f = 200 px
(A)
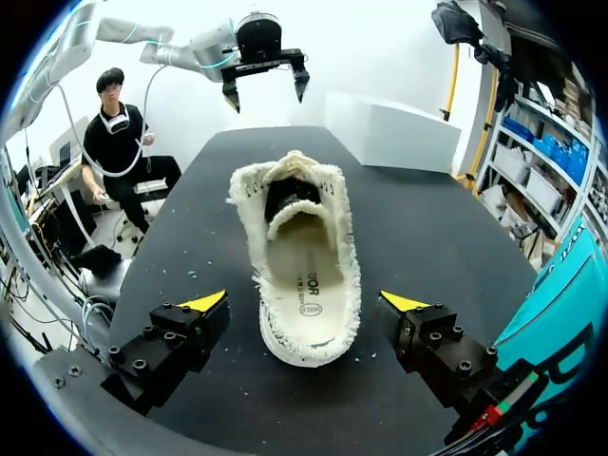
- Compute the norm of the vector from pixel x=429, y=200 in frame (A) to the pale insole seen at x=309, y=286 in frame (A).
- 30.6 cm
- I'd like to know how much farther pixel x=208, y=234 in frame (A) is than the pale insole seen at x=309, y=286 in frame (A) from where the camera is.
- 7.8 cm
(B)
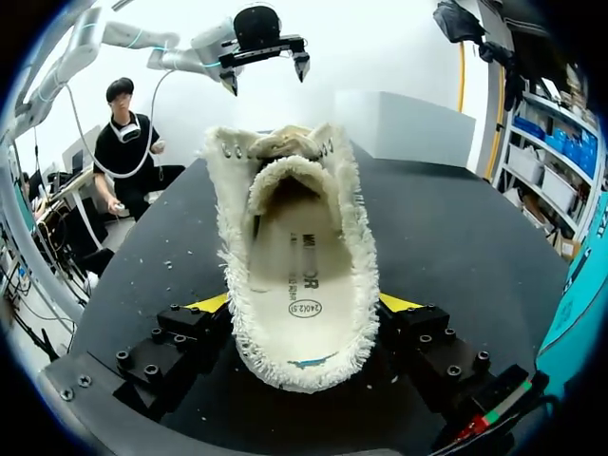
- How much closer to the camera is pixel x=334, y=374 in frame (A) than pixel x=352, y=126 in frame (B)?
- 35.9 cm
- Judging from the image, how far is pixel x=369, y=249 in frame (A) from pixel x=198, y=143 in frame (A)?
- 163.5 cm
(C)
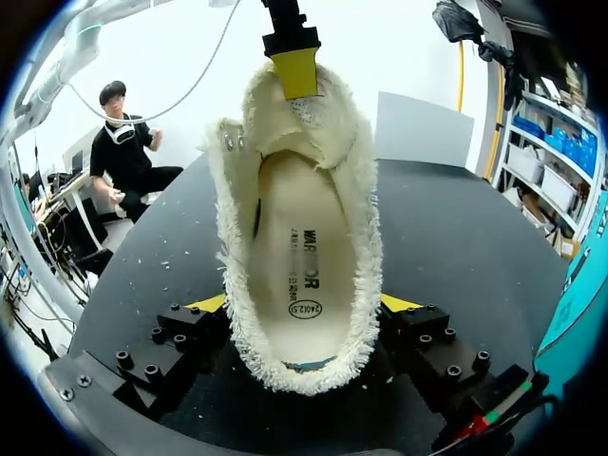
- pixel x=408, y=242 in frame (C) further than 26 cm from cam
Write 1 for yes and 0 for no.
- 0
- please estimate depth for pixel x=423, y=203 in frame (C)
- 23.1 cm
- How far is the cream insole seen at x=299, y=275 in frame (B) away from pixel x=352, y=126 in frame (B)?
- 49.0 cm
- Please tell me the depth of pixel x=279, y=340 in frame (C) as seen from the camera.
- 8.8 cm
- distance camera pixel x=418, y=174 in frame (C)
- 31.8 cm
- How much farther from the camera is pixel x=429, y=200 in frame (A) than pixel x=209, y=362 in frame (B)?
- 26.2 cm
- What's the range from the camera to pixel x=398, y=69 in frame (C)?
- 108.9 cm
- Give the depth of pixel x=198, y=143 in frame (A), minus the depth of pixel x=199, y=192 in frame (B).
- 109.8 cm
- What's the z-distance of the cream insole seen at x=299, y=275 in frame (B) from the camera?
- 11.4 cm
